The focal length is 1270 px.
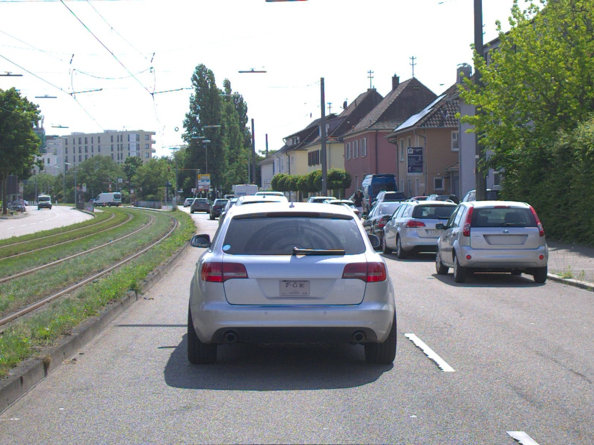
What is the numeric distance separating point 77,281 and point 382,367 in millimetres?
10848

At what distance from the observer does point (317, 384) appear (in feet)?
34.6

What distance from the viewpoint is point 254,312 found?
10.2 m

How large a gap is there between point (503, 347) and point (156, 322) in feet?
14.8

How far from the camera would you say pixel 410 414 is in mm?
9055

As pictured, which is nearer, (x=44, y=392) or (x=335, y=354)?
(x=44, y=392)

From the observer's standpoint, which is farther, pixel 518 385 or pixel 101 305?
pixel 101 305

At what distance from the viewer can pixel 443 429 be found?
8.44 m

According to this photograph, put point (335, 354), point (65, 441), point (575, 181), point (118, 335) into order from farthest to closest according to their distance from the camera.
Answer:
point (575, 181) > point (118, 335) > point (335, 354) > point (65, 441)

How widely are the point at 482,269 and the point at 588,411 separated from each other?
44.7ft

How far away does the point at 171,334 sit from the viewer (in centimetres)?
1416

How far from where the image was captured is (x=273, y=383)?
10.5 meters

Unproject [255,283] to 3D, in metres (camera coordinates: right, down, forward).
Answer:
(-0.33, 0.48, 10.13)

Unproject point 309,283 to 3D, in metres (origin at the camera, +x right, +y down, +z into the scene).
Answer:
(0.10, 0.49, 10.22)

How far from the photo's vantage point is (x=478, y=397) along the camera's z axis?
986 centimetres

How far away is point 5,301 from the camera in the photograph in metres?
16.8

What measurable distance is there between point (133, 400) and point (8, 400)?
1.12 metres

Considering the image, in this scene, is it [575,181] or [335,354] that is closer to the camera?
[335,354]

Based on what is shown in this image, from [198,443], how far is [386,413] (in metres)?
2.15

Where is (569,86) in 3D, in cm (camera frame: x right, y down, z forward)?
(897, -445, 4200)

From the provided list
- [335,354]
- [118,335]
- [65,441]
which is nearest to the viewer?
[65,441]

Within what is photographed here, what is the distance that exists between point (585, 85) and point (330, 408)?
3151cm

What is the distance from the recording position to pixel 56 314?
1461 centimetres
